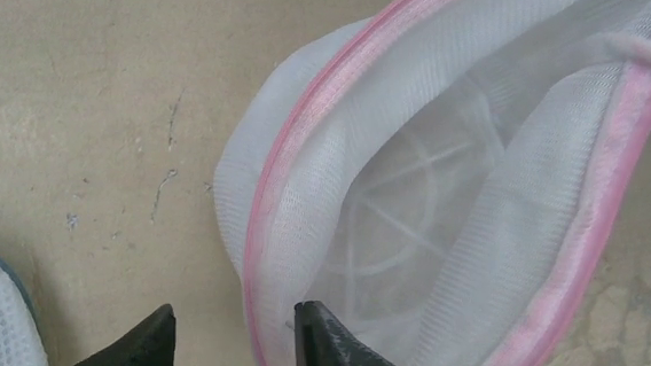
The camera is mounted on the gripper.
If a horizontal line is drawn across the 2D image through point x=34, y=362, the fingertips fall above it.
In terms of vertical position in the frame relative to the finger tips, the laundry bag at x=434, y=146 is further up.
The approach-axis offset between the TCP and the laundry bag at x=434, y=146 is 138 millimetres.
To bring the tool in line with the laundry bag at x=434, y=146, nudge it right.
